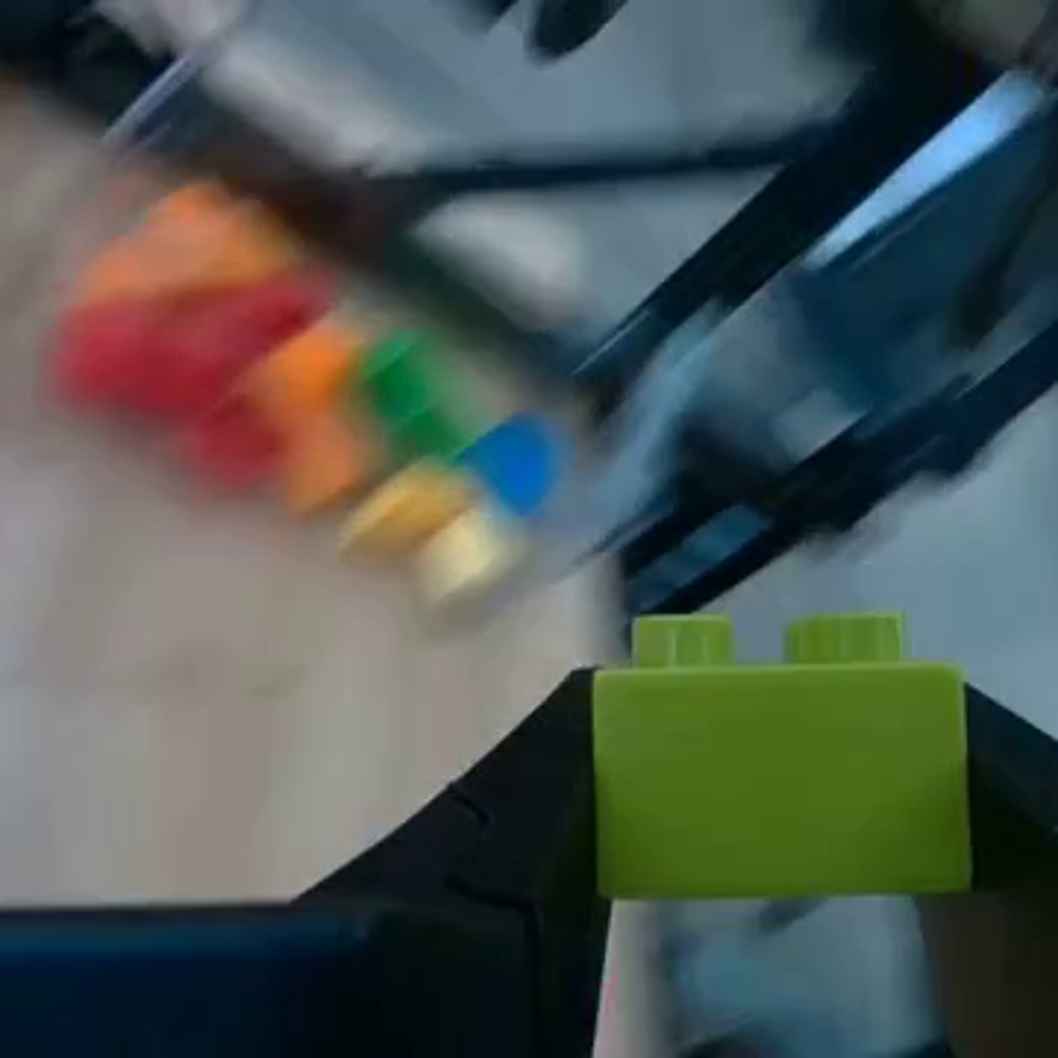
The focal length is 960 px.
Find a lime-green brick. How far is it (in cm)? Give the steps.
Location: (786, 780)
Edges: (781, 665), (781, 897)
Span in the image = 897 - 665 = 232 px
Physical span ~ 1.9 cm
Distance from the camera = focal length * physical span / span in the image = 960 * 1.9 / 232 = 7.9 cm
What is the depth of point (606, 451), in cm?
60.8
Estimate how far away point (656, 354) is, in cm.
60.3
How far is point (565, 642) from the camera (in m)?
0.50
